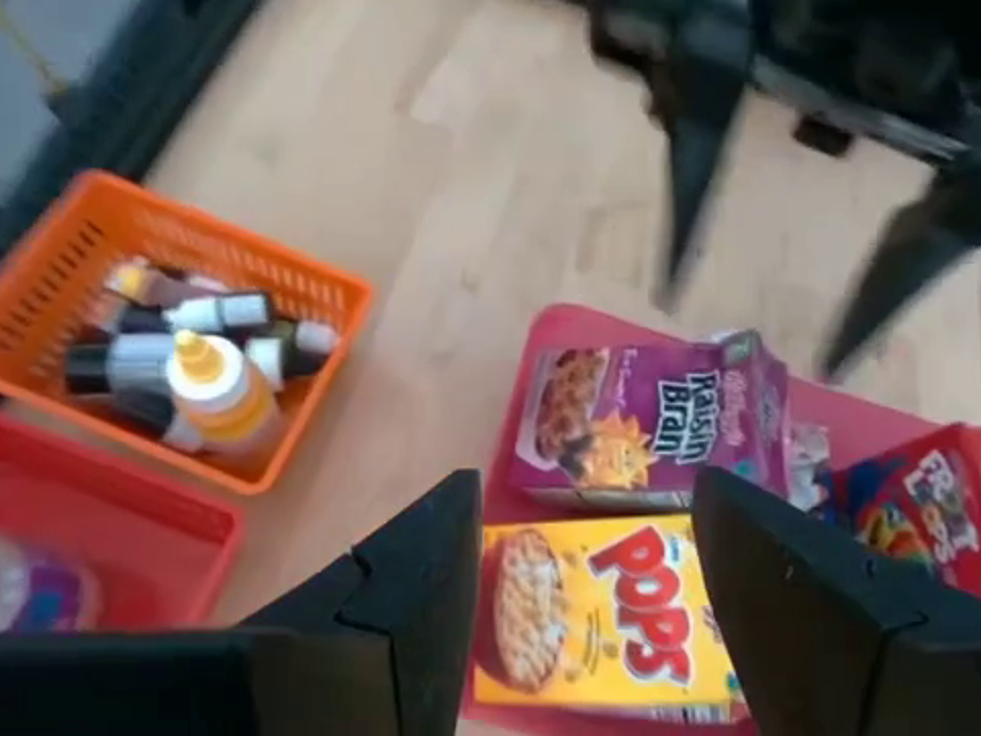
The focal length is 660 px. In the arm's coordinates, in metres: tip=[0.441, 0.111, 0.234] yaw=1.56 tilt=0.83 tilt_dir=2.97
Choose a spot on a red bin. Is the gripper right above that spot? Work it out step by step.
Red bin: at (5, 501)
Where the gripper would land: (464, 632)
Gap right in the picture ~ -0.215 m
Gap up in the picture ~ 0.053 m
Picture right, in the arm's axes = (cos(yaw), sin(yaw)) = (cos(1.56), sin(1.56)) = (0.011, 1.000)
Picture up, in the arm's axes = (-sin(yaw), cos(yaw)) = (-1.000, 0.011)
Move = gap right * picture right + gap up * picture up = -0.215 * (0.011, 1.000) + 0.053 * (-1.000, 0.011) = (-0.055, -0.214) m
Target = tip + move = (0.441, 0.111) + (-0.055, -0.214) = (0.386, -0.103) m
Distance to move = sqrt((-0.055)**2 + (-0.214)**2) = 0.221 m
Lined up (within 0.02 m)? 0.221 >= 0.02, so no
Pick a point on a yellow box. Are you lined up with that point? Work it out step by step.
Yellow box: at (601, 612)
Where the gripper would land: (464, 632)
Gap right in the picture ~ 0.051 m
Gap up in the picture ~ 0.003 m
Picture right, in the arm's axes = (cos(yaw), sin(yaw)) = (cos(1.56), sin(1.56)) = (0.011, 1.000)
Picture up, in the arm's axes = (-sin(yaw), cos(yaw)) = (-1.000, 0.011)
Move = gap right * picture right + gap up * picture up = 0.051 * (0.011, 1.000) + 0.003 * (-1.000, 0.011) = (-0.002, 0.051) m
Target = tip + move = (0.441, 0.111) + (-0.002, 0.051) = (0.439, 0.162) m
Distance to move = sqrt((-0.002)**2 + 0.051**2) = 0.051 m
Lined up (within 0.02 m)? 0.051 >= 0.02, so no
